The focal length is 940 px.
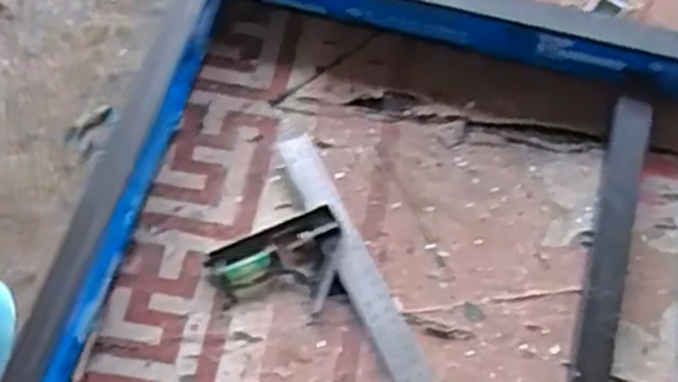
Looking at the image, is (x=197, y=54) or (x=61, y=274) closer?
(x=61, y=274)

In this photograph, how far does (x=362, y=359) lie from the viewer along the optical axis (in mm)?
626

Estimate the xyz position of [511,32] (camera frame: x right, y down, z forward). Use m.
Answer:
(0.131, -0.120, 0.714)

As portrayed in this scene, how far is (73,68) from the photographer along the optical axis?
1656 mm

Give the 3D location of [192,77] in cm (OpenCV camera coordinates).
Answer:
(-11.0, -8.5, 71.7)

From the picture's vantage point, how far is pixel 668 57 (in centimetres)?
69.4

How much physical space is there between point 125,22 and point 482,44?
1.09 meters

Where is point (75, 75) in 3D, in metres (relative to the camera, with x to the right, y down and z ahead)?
(-0.456, -0.198, 1.648)

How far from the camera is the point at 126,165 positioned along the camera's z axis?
656 millimetres

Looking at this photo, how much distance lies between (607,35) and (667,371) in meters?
0.25

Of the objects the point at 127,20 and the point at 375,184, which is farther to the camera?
the point at 127,20

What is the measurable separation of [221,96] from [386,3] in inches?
5.74

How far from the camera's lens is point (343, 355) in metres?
0.63

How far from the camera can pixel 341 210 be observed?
2.205 ft

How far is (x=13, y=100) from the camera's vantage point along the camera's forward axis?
157.9 cm

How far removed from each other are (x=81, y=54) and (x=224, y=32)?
3.239ft

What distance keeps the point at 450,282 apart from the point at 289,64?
0.22 meters

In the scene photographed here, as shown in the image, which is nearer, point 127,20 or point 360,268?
point 360,268

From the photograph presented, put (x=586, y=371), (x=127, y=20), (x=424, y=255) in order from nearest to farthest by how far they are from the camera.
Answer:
(x=586, y=371) < (x=424, y=255) < (x=127, y=20)

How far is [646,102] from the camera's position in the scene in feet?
2.34

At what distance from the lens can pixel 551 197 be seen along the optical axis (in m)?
0.69

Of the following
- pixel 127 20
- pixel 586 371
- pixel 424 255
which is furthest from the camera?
pixel 127 20

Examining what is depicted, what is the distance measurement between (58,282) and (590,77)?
414mm
